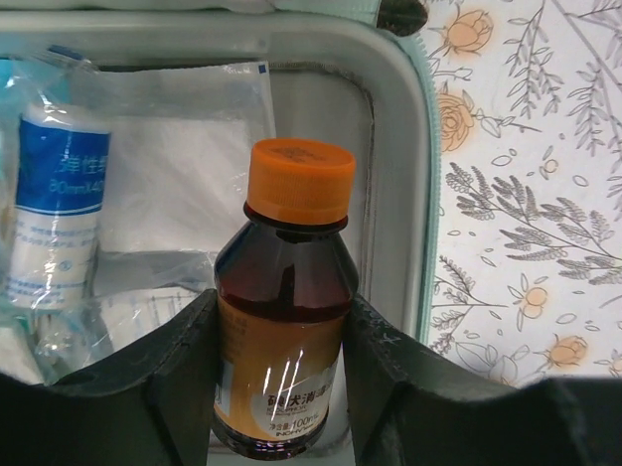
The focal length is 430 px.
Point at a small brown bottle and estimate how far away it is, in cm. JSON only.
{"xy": [286, 275], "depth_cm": 11.1}
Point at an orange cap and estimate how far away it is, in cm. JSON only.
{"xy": [301, 168], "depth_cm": 10.4}
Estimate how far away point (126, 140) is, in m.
0.187
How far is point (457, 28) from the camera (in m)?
0.187
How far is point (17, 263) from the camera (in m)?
0.171
